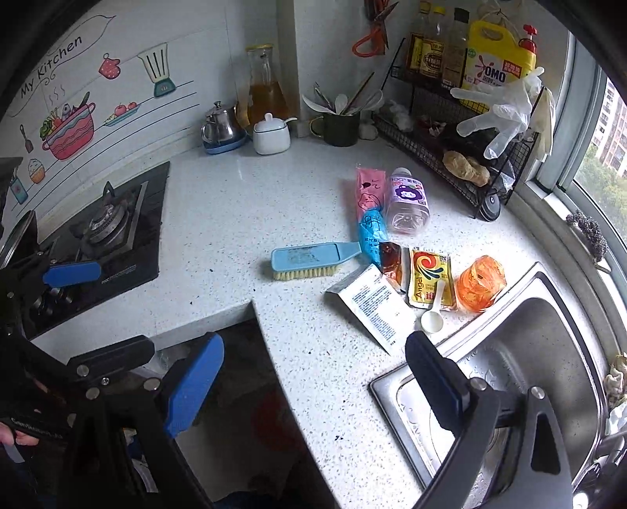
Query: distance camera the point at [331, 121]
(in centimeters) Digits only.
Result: 46.7
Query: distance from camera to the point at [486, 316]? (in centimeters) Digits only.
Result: 25.4
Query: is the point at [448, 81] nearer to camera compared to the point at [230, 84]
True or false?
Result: true
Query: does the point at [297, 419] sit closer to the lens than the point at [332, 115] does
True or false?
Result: true
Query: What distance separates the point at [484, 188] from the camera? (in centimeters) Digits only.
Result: 33.7
